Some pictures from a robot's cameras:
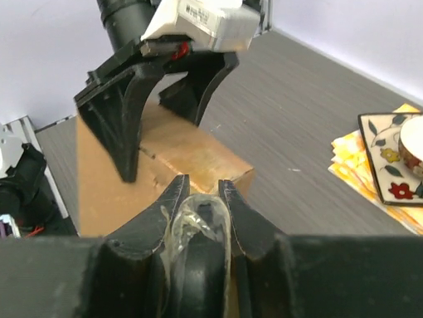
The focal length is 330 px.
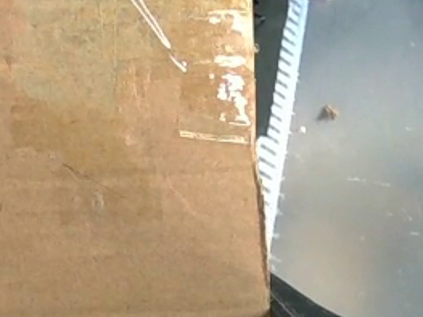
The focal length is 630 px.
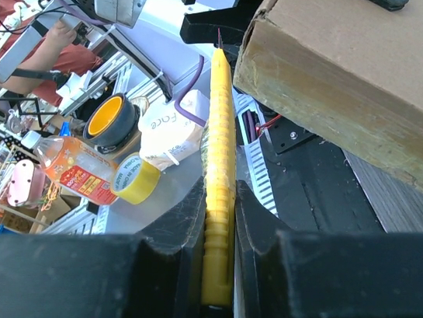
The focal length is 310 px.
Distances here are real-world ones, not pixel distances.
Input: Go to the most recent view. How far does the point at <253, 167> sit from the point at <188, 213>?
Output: 35.9 centimetres
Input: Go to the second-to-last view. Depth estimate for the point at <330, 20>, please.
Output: The depth is 61.1 centimetres.
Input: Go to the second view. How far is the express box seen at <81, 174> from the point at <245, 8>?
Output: Looks like 4.2 centimetres.
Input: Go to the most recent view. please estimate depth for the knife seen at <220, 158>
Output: Maybe 11.3 centimetres.
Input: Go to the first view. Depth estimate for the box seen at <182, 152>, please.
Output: Roughly 27.8 centimetres from the viewpoint.
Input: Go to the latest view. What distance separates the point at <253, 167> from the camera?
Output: Maybe 45.0 centimetres.
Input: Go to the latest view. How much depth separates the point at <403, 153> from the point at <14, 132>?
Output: By about 298.9 centimetres.
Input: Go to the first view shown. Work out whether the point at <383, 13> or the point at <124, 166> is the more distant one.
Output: My answer is the point at <383, 13>.
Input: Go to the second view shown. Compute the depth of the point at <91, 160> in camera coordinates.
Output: Around 10.5 centimetres.
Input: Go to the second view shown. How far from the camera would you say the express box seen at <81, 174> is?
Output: 10.4 centimetres, roughly.
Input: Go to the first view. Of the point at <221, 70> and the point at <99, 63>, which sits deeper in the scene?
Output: I'd go with the point at <99, 63>.
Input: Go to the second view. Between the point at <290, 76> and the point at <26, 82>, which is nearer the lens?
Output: The closer one is the point at <26, 82>.
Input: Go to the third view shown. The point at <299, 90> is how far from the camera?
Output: That's 17.3 centimetres.
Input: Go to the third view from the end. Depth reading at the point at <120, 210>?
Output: 32.2 centimetres.
